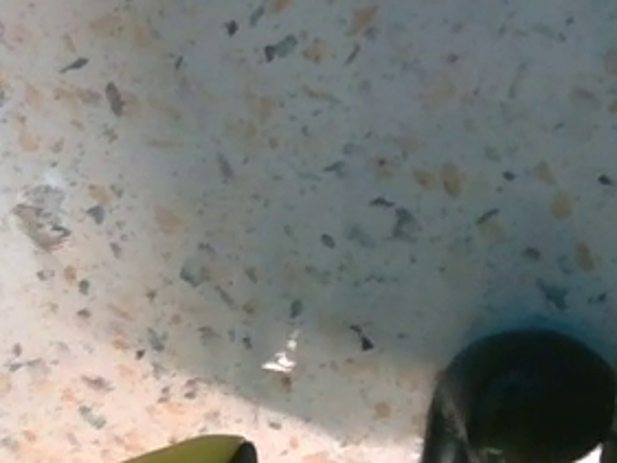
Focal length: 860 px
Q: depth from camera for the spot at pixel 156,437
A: 11.7 centimetres
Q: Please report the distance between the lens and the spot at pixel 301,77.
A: 9.0 centimetres
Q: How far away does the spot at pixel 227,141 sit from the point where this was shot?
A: 9.7 centimetres
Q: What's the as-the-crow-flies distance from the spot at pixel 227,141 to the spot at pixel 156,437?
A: 4.3 centimetres
